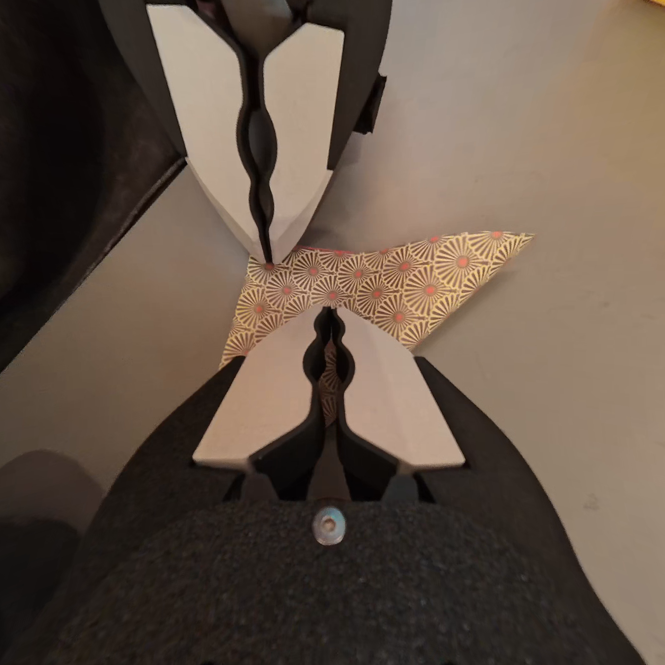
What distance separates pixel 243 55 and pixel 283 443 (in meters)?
0.126

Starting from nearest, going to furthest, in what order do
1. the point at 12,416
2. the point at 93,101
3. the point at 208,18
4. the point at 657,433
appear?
1. the point at 208,18
2. the point at 657,433
3. the point at 12,416
4. the point at 93,101

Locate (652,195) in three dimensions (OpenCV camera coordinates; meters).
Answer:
(0.173, -0.074, 0.151)

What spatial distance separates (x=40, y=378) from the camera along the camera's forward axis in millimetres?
154

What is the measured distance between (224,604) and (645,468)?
0.590 ft

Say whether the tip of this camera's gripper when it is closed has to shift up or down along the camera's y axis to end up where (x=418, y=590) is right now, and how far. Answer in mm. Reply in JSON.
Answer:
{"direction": "down", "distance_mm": 50}

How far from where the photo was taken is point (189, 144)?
0.360 feet

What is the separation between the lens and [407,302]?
0.137 meters

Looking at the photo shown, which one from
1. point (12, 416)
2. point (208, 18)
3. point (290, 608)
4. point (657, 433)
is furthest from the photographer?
point (12, 416)

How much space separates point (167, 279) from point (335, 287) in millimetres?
97

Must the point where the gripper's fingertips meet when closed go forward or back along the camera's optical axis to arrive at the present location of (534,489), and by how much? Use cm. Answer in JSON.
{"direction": "back", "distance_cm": 8.4}

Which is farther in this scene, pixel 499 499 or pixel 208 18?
pixel 208 18

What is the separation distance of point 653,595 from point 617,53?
287mm

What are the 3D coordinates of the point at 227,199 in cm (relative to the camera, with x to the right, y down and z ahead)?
(-4.6, -5.9, 12.3)

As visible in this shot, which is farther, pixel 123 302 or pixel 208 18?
pixel 123 302

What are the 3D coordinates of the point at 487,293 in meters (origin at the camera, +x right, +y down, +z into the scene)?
(0.081, -0.021, 0.147)

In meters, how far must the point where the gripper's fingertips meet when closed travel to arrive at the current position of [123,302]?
0.121

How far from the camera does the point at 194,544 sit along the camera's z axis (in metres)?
0.046

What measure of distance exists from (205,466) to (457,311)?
132 millimetres

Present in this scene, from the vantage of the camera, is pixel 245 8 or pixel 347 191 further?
pixel 347 191

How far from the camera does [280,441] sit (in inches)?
2.61

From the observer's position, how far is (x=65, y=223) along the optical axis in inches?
8.36

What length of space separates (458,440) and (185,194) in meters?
0.194

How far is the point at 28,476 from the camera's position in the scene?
0.470 feet

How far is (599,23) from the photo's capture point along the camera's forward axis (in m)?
0.175

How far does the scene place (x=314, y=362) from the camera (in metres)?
0.096

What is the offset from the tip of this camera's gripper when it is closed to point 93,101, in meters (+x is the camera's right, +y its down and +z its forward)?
(-0.184, -0.168, 0.072)
